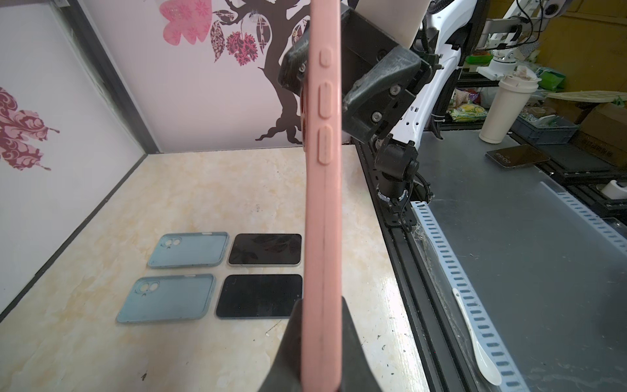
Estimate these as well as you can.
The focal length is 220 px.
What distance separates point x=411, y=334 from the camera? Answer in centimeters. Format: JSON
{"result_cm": 35.3}
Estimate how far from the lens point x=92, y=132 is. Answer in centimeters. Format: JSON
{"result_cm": 61.7}
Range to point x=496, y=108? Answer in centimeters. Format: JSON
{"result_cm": 69.3}
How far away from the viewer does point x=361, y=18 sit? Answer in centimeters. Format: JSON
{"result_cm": 15.8}
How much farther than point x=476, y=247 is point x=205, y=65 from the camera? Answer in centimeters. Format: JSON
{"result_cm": 20.3}
